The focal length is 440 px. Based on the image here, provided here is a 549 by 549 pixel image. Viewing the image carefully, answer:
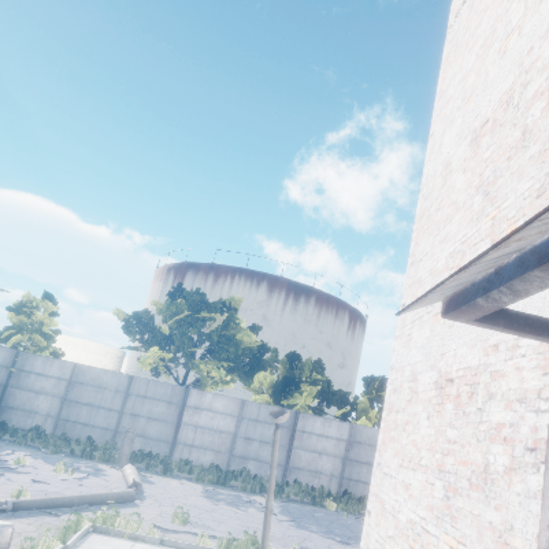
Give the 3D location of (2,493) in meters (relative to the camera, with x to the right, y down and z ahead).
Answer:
(-6.71, 5.48, 10.82)

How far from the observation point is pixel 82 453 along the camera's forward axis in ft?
57.7

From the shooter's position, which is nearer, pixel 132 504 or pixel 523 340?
pixel 523 340

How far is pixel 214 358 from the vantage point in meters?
24.1

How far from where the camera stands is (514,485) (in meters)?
3.16

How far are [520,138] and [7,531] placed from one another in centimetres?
934

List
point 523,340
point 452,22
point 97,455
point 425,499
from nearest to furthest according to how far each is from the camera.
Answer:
point 523,340 < point 425,499 < point 452,22 < point 97,455

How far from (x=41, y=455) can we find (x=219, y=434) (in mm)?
8096

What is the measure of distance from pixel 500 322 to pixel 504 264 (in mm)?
434

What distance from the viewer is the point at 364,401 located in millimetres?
28761

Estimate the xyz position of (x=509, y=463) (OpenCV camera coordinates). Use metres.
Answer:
(1.93, 1.55, 3.29)

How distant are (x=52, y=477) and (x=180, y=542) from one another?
6.44 meters

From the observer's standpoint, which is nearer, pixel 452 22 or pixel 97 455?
pixel 452 22

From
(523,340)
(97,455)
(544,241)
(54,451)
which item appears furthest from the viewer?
(97,455)

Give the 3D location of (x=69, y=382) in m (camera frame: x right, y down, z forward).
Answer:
(-10.24, 5.58, 22.39)

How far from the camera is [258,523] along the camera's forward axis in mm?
12625

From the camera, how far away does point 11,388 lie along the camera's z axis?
22.3 m

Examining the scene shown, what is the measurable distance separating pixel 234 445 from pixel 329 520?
7.87 metres

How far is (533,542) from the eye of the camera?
277 centimetres

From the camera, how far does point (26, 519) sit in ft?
30.5

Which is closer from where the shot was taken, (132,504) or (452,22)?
(452,22)

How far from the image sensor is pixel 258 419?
72.7 ft

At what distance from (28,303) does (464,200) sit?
968 inches
